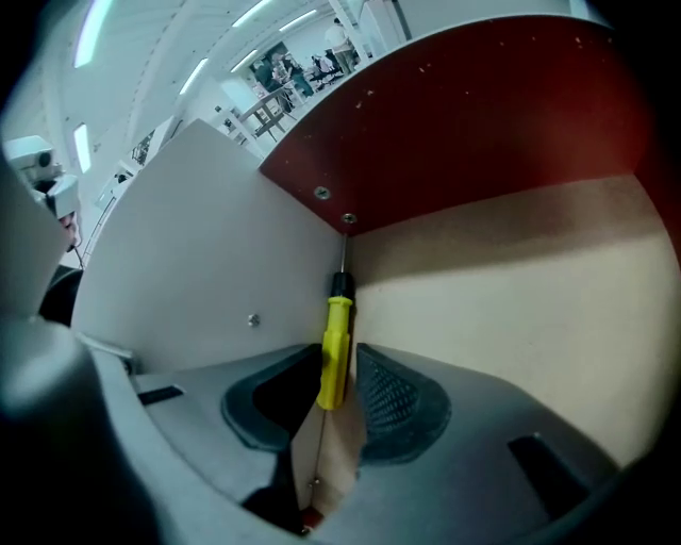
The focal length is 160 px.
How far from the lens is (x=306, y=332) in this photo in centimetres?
11.5

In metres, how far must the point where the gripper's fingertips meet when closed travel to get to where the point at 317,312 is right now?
0.023

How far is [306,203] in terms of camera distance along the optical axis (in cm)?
11.5

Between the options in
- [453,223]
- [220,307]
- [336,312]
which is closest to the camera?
[220,307]

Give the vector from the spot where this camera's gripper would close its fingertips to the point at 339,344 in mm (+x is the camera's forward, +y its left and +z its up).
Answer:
(10, -9, -8)

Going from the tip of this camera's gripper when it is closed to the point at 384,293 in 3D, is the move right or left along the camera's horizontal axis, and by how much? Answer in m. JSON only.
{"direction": "right", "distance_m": 0.040}

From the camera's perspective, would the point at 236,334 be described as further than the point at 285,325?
No

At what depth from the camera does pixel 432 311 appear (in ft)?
0.283

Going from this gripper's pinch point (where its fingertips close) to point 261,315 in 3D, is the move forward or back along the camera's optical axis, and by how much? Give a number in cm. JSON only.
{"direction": "back", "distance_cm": 2.2}

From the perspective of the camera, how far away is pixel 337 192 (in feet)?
0.334

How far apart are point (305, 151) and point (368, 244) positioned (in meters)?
0.084

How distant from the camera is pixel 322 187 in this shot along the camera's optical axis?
10.0cm

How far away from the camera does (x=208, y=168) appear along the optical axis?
6.8 centimetres

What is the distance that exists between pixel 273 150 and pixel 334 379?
15.5cm

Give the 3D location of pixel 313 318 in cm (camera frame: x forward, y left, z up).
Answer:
(11.9, 1.9, -4.0)

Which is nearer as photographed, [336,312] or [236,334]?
[236,334]

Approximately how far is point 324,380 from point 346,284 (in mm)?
73

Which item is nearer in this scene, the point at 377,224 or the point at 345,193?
the point at 345,193

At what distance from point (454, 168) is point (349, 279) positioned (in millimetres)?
102

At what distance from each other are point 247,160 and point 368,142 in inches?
3.04

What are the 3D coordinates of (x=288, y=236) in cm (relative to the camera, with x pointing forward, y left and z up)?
(10.5, 3.3, 2.0)

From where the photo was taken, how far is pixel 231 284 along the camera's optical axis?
7.5 cm

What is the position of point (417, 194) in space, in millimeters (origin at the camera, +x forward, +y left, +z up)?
(92, -51, 46)

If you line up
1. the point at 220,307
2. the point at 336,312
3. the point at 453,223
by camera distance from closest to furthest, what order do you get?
the point at 220,307 → the point at 453,223 → the point at 336,312

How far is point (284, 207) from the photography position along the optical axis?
0.105m

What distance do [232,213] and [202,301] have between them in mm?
50

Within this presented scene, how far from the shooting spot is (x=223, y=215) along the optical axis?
0.076 meters
